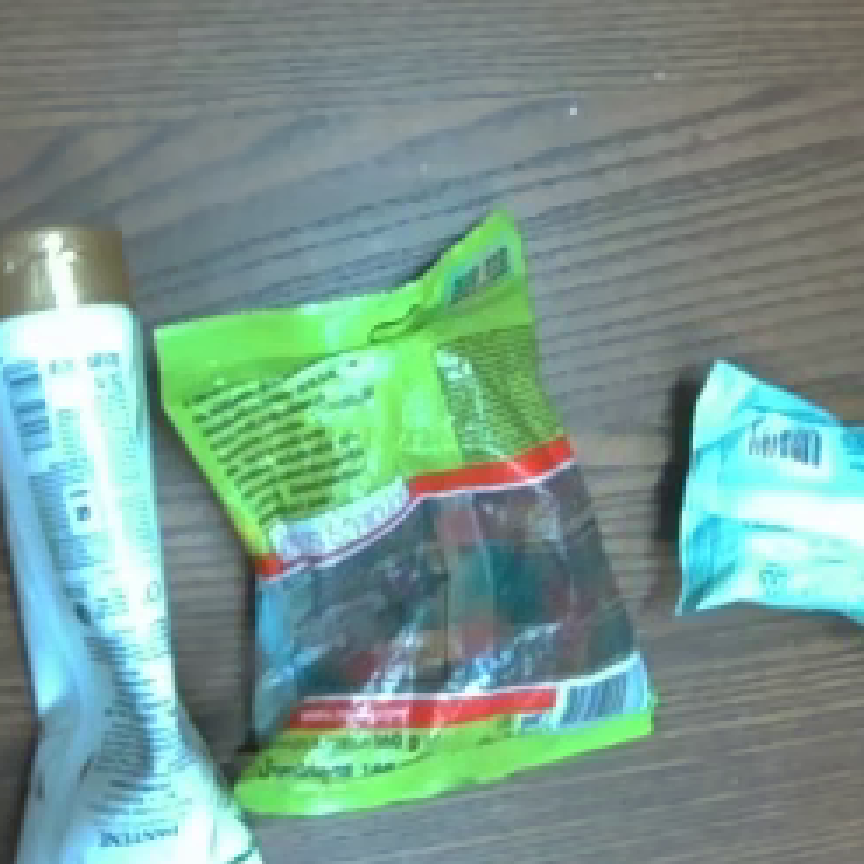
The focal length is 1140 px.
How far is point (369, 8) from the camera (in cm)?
40.7
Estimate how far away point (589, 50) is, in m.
0.422
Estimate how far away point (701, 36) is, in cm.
43.2
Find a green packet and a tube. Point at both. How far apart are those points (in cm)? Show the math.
Green packet: at (452, 673), depth ≈ 34.4 cm
Tube: at (134, 827), depth ≈ 30.0 cm
Offset in the image plane ≈ 9.0 cm
Depth offset = 34.4 - 30.0 = 4.4 cm
Distance = √(offset in the image plane² + depth offset²) = √(9.0² + 4.4²) = 10.0 cm
